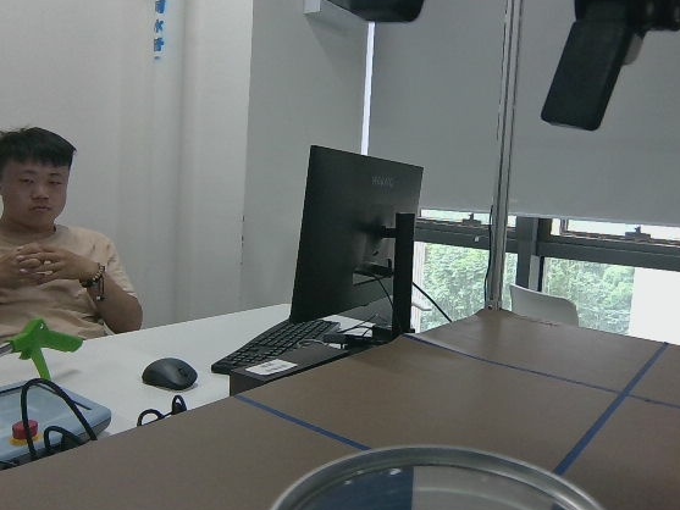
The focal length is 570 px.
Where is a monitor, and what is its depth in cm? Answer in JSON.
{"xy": [359, 214], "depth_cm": 113.7}
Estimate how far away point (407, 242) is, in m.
1.18
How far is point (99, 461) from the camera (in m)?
0.54
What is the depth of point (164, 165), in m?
2.43
